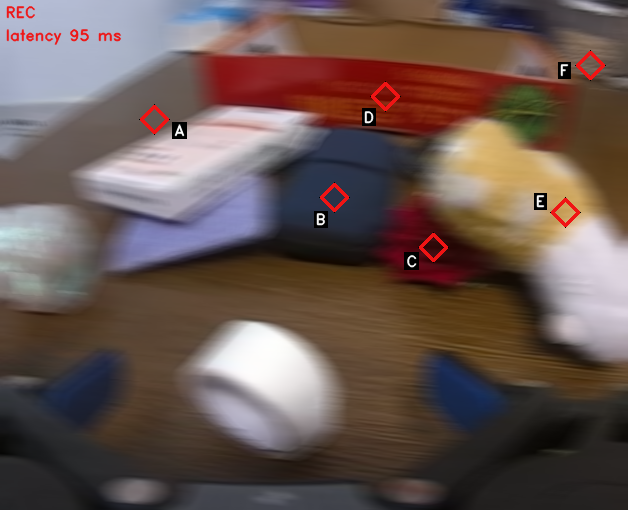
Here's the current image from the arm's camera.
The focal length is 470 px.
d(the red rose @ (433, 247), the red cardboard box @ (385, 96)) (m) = 0.190
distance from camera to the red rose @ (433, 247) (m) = 0.235
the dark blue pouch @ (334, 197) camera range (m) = 0.272
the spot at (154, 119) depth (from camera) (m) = 0.459
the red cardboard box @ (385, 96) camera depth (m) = 0.375
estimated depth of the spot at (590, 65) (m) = 0.579
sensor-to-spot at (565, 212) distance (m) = 0.200
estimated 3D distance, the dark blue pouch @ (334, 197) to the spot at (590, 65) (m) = 0.571
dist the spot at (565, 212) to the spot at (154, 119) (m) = 0.405
